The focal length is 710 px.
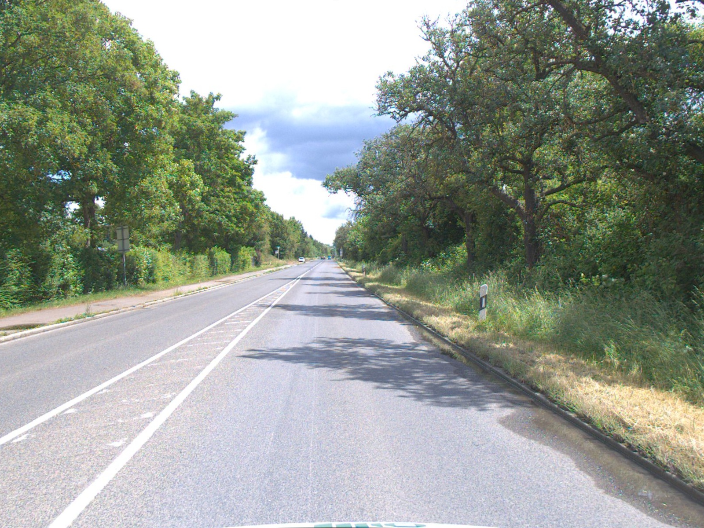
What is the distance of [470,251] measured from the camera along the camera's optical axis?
33.6 metres

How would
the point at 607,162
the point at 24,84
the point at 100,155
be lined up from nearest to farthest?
the point at 607,162, the point at 24,84, the point at 100,155

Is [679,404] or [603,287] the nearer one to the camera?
[679,404]

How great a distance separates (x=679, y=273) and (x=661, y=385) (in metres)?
4.70

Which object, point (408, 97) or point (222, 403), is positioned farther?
point (408, 97)

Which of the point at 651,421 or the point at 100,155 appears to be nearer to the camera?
the point at 651,421

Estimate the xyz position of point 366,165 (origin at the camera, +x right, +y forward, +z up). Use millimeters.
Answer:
(1074, 53268, 7046)

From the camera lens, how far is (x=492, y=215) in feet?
96.1

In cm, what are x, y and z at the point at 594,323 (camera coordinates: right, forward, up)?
(447, 1322, -104)

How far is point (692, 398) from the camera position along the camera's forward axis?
814 centimetres

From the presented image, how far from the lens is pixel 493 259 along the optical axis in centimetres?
2803

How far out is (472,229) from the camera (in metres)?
33.5

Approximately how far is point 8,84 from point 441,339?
16.3m

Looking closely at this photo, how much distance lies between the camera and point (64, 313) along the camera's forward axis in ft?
71.1

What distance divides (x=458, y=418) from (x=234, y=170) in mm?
59050

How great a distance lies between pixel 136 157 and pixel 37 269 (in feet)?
27.3

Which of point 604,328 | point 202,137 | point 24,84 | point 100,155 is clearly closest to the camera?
point 604,328

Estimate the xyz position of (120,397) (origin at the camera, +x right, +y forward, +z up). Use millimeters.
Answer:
(-2585, 7863, -1423)

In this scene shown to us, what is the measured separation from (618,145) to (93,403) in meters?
10.7

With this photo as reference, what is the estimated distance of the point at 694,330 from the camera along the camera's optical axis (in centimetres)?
994

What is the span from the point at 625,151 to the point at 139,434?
10.8 m

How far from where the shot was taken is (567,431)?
7351 mm

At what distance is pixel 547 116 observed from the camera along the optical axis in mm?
17546
